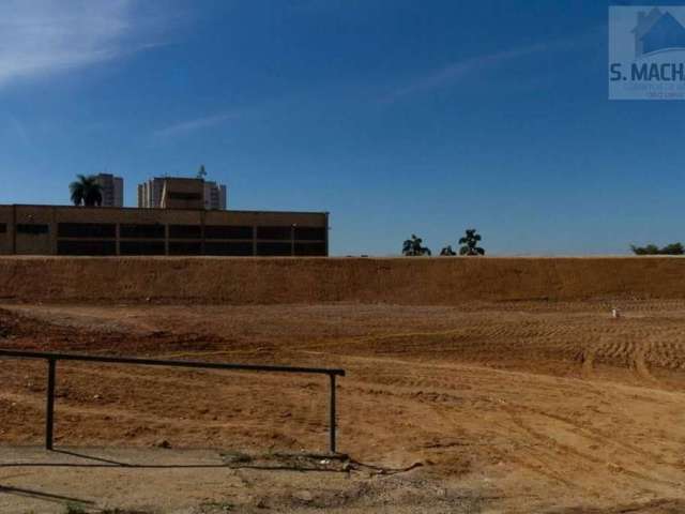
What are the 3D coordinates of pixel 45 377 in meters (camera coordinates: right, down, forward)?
(-5.33, 2.16, 12.58)

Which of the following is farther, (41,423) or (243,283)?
(243,283)

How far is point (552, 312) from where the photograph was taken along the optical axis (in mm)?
31734

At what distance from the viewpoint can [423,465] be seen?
784 cm

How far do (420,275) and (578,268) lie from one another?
9.86m

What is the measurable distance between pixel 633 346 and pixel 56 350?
1590cm

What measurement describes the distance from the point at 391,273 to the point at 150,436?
105 feet

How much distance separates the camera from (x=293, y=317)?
90.9 ft

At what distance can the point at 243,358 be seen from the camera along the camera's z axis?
57.7 ft

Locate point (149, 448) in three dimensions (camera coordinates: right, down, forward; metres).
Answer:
(-2.12, 2.09, 7.69)

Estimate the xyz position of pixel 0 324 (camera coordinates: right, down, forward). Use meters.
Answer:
(-9.12, 1.81, 18.72)

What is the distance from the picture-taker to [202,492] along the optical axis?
5.89 metres

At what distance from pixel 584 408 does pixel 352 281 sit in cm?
2782

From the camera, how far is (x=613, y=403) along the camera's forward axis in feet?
41.0

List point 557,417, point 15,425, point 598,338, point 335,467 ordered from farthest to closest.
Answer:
point 598,338, point 557,417, point 15,425, point 335,467

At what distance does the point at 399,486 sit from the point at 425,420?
3.98 metres

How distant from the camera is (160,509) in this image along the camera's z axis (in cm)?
539

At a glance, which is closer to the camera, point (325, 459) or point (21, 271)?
point (325, 459)

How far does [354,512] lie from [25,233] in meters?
82.2

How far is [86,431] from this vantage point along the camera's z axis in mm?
9133

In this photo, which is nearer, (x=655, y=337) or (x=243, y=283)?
(x=655, y=337)

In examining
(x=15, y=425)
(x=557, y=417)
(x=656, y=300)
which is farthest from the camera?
(x=656, y=300)

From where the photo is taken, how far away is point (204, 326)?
24156 mm
